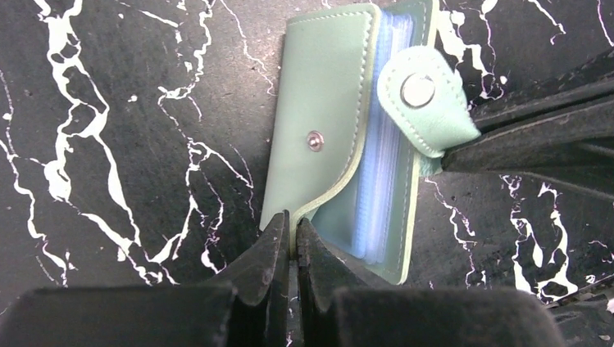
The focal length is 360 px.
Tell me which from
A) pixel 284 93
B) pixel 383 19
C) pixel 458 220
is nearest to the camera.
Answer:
pixel 383 19

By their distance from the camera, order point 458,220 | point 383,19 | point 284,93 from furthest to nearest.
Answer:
point 458,220 → point 284,93 → point 383,19

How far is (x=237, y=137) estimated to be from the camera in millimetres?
186

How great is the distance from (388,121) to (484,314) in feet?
0.33

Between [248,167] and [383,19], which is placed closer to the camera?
[383,19]

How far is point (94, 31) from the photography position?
0.17 m

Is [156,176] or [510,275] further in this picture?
[510,275]

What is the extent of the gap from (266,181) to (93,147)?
0.09 metres

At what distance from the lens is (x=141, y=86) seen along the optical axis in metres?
0.18

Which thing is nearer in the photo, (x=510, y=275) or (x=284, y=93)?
(x=284, y=93)

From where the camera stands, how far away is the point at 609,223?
224mm

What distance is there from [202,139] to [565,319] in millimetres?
256

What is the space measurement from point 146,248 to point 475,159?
16.4 cm

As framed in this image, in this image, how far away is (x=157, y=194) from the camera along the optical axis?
0.18 meters

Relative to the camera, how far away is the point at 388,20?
0.416 feet

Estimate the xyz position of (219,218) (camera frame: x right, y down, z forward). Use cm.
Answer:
(-4.7, 2.4, 19.0)

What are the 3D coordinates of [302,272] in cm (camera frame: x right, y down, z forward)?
(-0.1, 2.6, 9.0)

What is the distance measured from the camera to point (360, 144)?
132 millimetres

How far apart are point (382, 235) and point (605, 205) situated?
179 millimetres

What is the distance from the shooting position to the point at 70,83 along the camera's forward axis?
17.1cm

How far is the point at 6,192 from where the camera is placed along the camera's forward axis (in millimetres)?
174

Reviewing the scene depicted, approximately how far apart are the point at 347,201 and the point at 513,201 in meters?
0.13

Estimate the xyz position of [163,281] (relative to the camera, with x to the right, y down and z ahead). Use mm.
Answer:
(-79, 60, 191)
